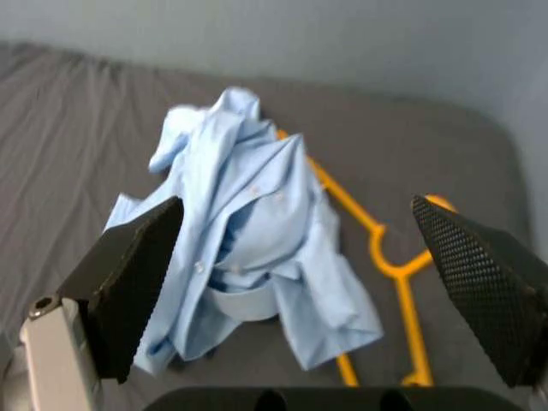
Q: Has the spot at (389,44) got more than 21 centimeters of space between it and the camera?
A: Yes.
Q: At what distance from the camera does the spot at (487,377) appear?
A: The spot at (487,377) sits about 29.4 centimeters away.
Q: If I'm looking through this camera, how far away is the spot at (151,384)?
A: Roughly 33.7 centimeters.
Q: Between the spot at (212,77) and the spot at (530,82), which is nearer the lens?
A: The closer one is the spot at (530,82).
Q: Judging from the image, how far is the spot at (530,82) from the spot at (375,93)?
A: My estimate is 22.2 centimeters.
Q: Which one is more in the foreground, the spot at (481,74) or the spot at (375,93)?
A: That's the spot at (481,74).
